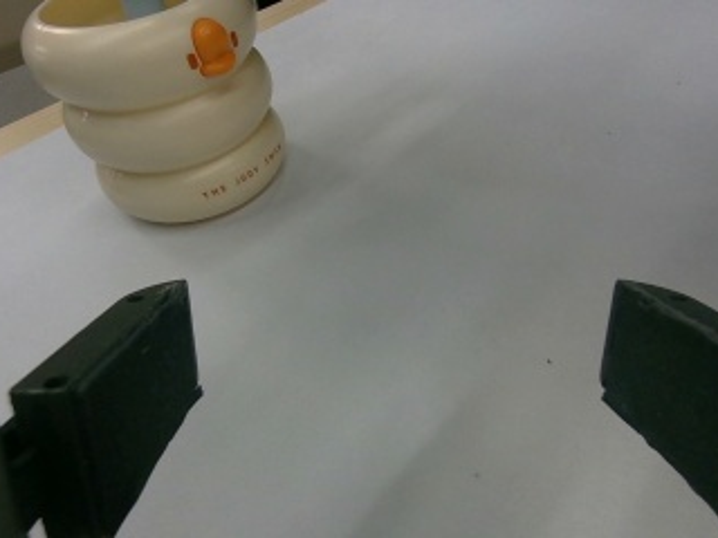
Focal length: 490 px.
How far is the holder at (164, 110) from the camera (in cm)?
22.3
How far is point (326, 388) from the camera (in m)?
0.189
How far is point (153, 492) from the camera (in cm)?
16.8
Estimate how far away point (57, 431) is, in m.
0.061
